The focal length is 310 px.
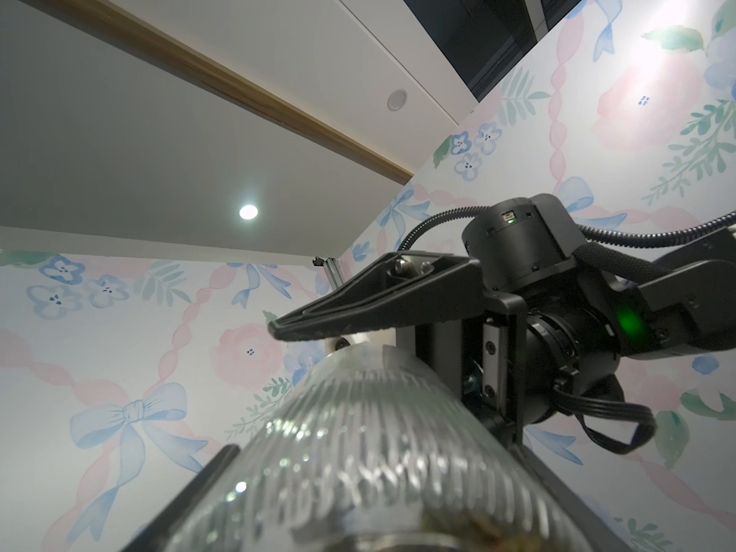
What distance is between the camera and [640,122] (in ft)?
1.672

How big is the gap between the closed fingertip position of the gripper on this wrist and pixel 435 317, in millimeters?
45

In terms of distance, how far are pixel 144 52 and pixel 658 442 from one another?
1.923 meters

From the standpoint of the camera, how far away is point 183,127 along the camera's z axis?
157.0 centimetres

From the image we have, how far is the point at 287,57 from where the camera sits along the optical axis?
5.100 feet

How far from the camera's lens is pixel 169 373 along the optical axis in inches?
21.62

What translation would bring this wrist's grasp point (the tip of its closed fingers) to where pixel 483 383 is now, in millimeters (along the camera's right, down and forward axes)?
(49, -4, 48)

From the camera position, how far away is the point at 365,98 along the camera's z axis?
1922 millimetres

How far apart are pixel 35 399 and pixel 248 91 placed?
1521 millimetres

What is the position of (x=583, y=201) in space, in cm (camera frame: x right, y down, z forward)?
(40.5, -13.1, 55.5)

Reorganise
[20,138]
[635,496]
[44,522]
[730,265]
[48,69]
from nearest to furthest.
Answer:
1. [730,265]
2. [44,522]
3. [635,496]
4. [48,69]
5. [20,138]

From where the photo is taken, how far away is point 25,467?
39.5 centimetres

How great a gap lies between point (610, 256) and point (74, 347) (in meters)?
0.673

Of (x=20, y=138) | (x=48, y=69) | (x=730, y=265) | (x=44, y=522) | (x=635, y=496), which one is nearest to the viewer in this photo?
(x=730, y=265)

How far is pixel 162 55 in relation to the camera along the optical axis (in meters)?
1.321

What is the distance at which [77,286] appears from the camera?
0.534m

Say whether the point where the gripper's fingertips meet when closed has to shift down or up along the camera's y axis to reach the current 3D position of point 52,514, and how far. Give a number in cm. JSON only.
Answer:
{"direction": "down", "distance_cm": 21.5}

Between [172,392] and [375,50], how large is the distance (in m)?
1.823

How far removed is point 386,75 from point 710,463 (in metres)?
2.035

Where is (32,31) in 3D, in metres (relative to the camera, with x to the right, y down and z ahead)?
(-1.123, -0.771, 1.124)

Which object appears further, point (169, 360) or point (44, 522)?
point (169, 360)

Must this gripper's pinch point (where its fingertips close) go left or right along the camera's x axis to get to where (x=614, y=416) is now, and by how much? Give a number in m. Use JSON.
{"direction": "right", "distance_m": 0.115}

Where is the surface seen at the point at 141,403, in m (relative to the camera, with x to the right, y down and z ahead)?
(-0.352, 0.187, 0.502)

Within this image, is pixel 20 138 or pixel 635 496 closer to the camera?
pixel 635 496

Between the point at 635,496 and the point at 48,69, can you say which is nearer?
the point at 635,496

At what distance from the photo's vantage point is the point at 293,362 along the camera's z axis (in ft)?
2.341

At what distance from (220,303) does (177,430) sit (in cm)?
24.7
